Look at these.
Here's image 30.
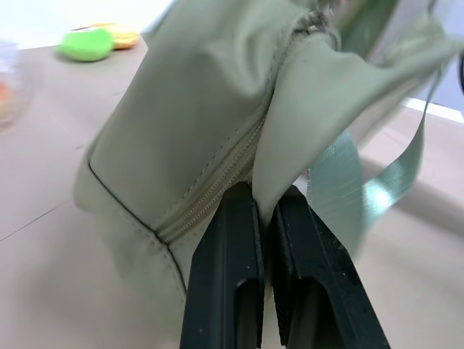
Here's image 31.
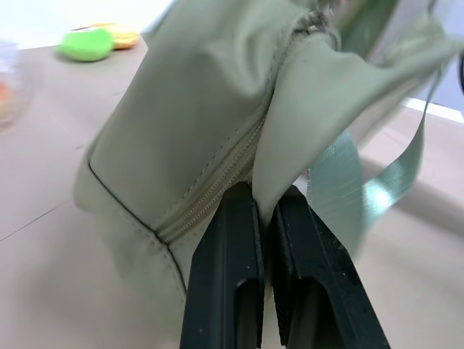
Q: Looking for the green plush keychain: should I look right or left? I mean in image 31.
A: left
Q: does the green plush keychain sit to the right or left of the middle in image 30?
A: left
